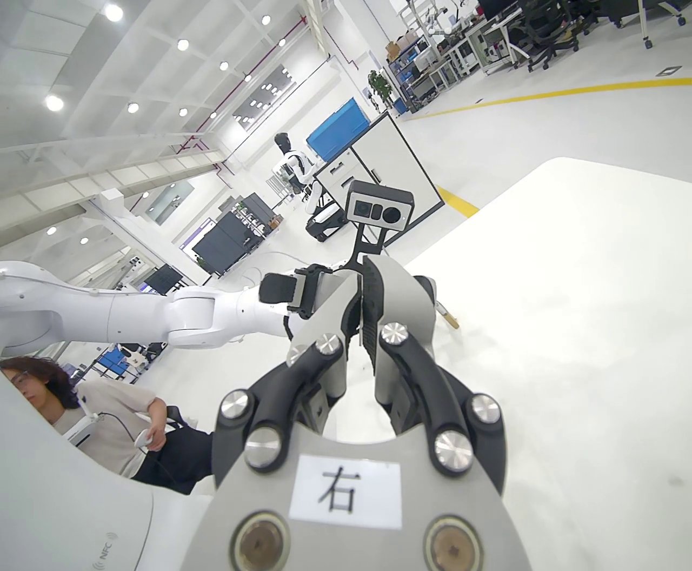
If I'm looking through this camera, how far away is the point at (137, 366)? Measured from the camera, the point at (137, 366) is 5173 mm away.
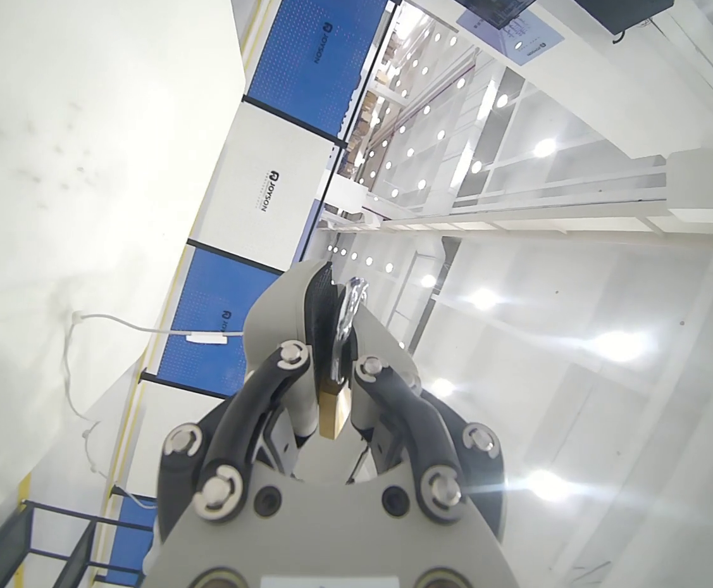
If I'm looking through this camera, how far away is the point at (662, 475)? Measured from the camera, the point at (662, 475) is 4052 mm away.
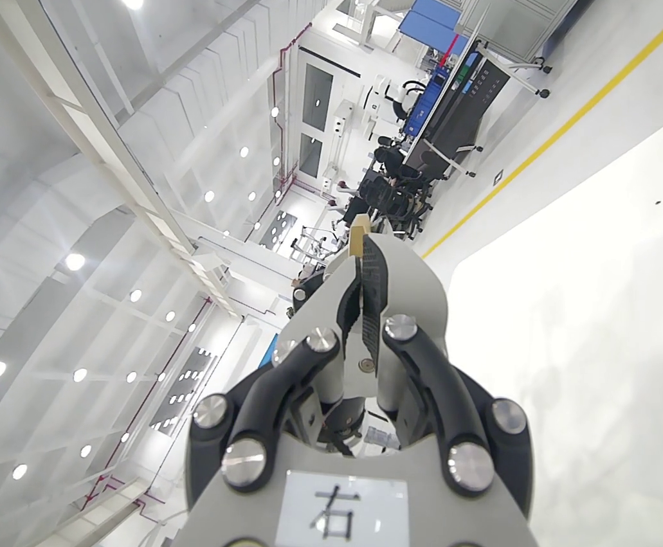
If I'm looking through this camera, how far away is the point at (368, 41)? Measured from the camera, the point at (368, 41) is 5782 mm away.
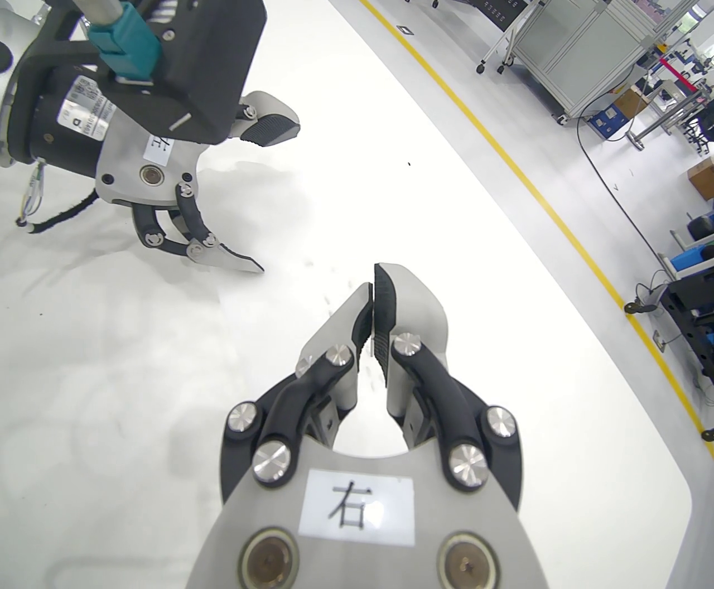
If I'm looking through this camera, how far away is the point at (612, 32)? Measured from the camera, the point at (612, 32) is 1746 mm away.
